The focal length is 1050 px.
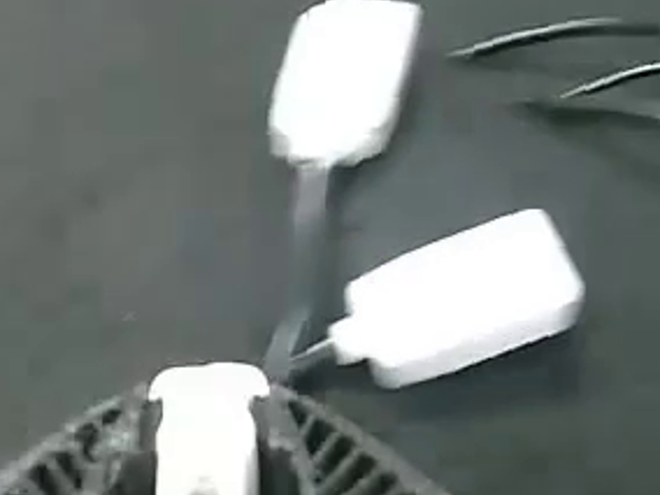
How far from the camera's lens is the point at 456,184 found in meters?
0.292

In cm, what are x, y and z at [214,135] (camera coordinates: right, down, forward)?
(-3.4, -3.3, 30.8)

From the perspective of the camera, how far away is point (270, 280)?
28.1 cm

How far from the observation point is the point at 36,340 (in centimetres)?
27.9

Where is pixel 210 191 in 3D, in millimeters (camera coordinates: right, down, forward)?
(-34, -16, 298)

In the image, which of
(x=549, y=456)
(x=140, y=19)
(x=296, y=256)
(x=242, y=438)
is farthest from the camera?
(x=140, y=19)

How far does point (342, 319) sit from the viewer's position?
10.73 inches

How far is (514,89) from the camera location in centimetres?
30.6

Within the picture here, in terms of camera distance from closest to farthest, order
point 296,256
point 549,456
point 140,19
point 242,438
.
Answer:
point 242,438, point 549,456, point 296,256, point 140,19

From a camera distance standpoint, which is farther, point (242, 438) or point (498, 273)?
point (498, 273)

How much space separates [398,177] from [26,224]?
0.350ft

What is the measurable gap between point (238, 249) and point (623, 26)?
13.1cm

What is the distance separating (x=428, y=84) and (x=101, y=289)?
11.2 cm

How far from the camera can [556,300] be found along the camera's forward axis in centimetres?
25.8

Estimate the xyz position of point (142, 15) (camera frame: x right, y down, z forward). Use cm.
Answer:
(-6.0, -7.5, 33.6)

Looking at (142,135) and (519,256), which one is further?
(142,135)

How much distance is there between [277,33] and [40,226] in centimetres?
9.4

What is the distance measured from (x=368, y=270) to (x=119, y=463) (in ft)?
0.571

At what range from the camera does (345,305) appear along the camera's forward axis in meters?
0.275

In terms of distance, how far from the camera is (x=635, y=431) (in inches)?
9.94

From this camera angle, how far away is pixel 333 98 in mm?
301

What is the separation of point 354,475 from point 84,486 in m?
0.028

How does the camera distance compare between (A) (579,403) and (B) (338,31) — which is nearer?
(A) (579,403)
